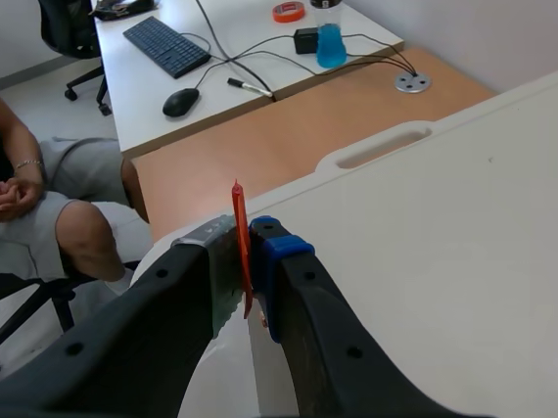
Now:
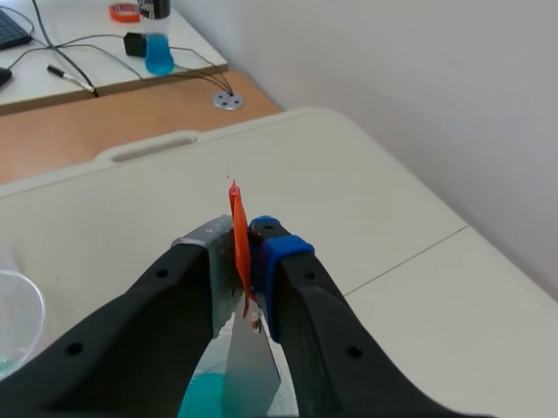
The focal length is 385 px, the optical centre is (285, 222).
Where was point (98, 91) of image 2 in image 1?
[276, 95]
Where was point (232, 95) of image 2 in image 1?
[416, 75]
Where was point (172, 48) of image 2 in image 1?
[343, 37]
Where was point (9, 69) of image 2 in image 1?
[196, 89]
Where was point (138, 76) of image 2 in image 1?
[312, 73]
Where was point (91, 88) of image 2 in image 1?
[269, 93]
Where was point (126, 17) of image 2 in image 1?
[289, 16]
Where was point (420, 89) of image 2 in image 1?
out of view
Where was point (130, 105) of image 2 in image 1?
[309, 104]
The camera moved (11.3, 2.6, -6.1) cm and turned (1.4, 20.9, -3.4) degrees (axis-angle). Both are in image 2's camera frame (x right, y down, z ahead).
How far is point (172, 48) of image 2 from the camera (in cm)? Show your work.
Match in image 1: (343, 37)
Lens distortion: small
Corrected for the turn = (343, 37) rotated by (-1.4, -20.9, 3.4) degrees = (212, 47)
Shift in x = 212 - 172 = 40 px
Pixels from centre = 212 - 285 = -73 px
Depth = (focal length * move right - pixels from centre * move ahead) / shift = (385 * 11.3 - (-73) * (-6.1)) / 40 = (4350.5 - 445.3) / 40 = 3905.2 / 40 = 97.6 cm
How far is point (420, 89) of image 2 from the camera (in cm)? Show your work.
Match in image 1: out of view, so can't triangulate
Estimated depth ~ 59.4 cm
